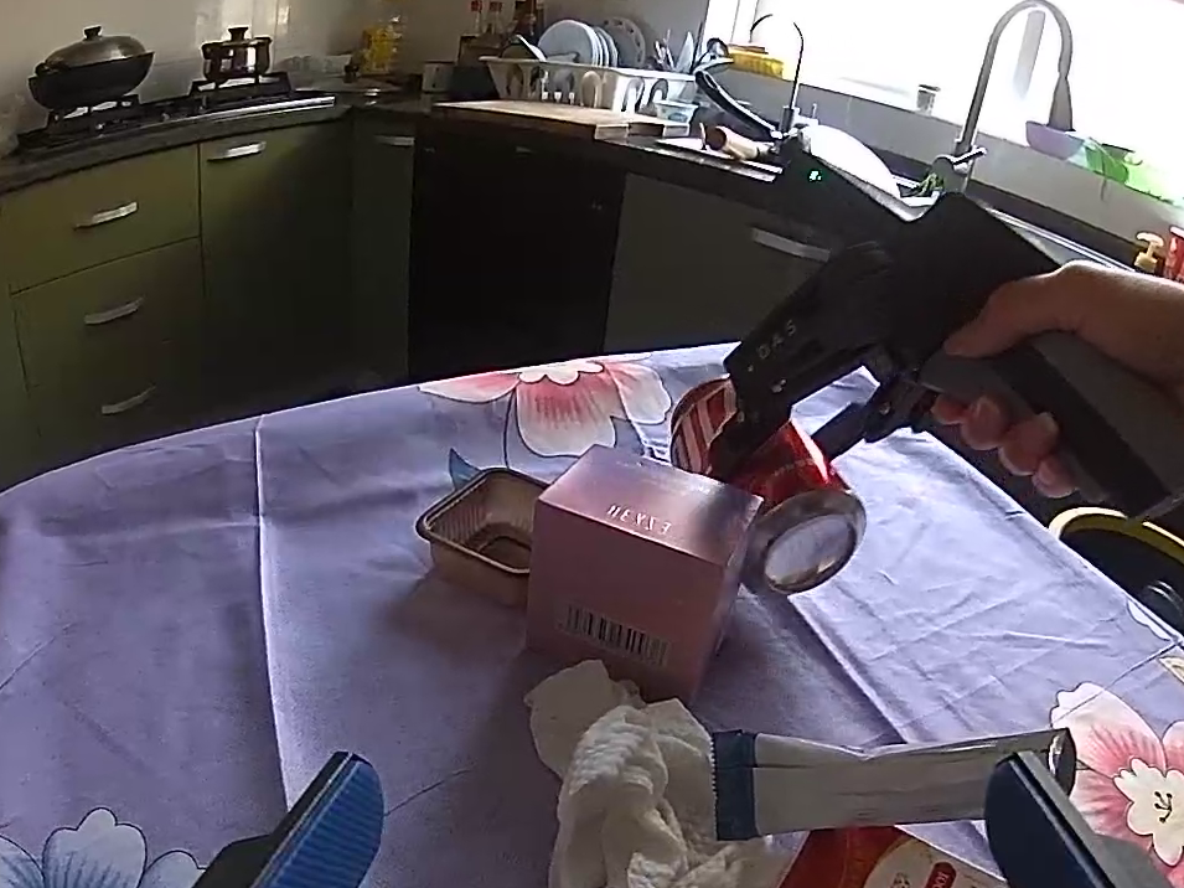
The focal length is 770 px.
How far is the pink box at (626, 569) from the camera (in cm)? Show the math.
Actual size ≈ 8.0 cm
Opposite edges: (532, 537), (731, 605)
Apparent size = √((731 − 532)² + (605 − 537)²) = 210 px
Distance from the camera = focal length × actual size / apparent size = 770 × 8.0 / 210 = 29.3 cm
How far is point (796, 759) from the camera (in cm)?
23.7
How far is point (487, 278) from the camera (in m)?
1.404
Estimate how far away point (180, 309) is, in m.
1.361
